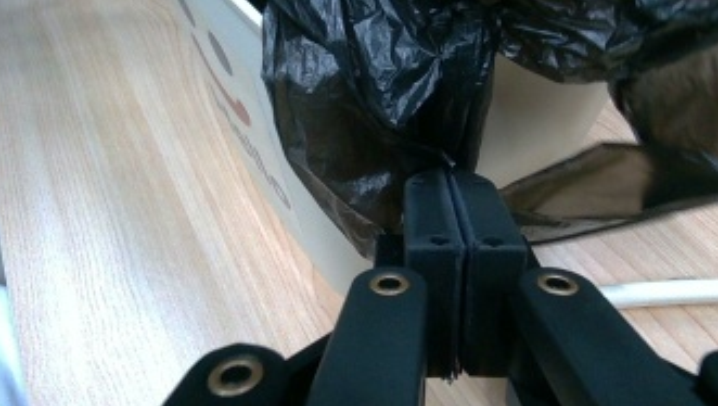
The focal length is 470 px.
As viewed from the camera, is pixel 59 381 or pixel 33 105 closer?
pixel 59 381

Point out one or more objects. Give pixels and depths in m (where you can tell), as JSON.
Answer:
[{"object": "bag", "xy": [393, 48], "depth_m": 0.090}, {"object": "bin", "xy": [215, 48]}]

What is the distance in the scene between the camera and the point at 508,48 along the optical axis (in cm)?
9.1

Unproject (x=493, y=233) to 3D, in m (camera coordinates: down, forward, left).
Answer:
(0.005, 0.079, -0.023)

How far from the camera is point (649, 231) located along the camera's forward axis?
0.226m

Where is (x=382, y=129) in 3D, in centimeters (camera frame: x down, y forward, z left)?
(-1.5, 9.7, -0.5)

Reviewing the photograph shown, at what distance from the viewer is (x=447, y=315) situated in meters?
0.079

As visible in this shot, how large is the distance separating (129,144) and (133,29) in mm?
106

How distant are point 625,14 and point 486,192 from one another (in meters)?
0.042

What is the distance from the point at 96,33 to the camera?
324 mm

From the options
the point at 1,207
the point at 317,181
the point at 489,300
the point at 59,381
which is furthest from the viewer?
the point at 1,207

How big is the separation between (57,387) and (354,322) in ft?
0.610

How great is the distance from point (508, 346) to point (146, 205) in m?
0.213

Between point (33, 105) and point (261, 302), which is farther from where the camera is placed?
point (33, 105)

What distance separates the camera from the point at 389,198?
113 mm

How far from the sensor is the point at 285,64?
0.095m

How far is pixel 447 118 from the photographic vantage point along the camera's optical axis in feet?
0.314

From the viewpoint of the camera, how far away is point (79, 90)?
29.3 cm
